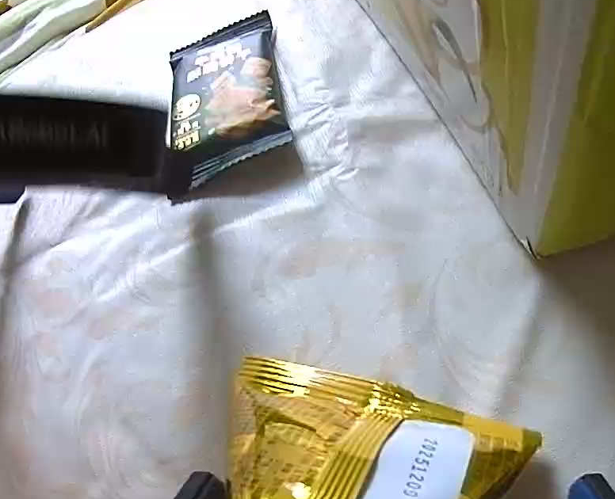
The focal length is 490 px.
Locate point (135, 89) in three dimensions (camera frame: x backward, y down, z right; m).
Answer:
(-0.244, -0.090, -0.094)

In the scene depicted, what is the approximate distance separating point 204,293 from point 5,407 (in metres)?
0.11

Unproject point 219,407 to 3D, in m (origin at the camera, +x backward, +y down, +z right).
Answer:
(-0.151, 0.050, -0.030)

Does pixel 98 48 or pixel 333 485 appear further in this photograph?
pixel 98 48

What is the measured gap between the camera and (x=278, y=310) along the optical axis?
0.529 feet

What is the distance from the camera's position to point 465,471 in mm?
91

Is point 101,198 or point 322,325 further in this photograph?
point 101,198

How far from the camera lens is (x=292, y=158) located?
0.625 ft

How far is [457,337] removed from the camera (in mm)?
141

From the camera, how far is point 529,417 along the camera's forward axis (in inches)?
4.86

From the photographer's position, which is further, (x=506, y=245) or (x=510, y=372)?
(x=506, y=245)

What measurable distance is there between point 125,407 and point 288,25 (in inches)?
7.72

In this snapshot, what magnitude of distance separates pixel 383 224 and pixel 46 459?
0.16 m

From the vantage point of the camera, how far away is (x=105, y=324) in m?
0.18

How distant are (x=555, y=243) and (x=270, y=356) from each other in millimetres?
96

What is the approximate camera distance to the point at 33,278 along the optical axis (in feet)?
0.66

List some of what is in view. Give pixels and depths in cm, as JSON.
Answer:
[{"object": "pale patterned tablecloth", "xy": [313, 271], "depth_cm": 16.5}]

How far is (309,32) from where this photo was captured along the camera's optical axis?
23.2 cm
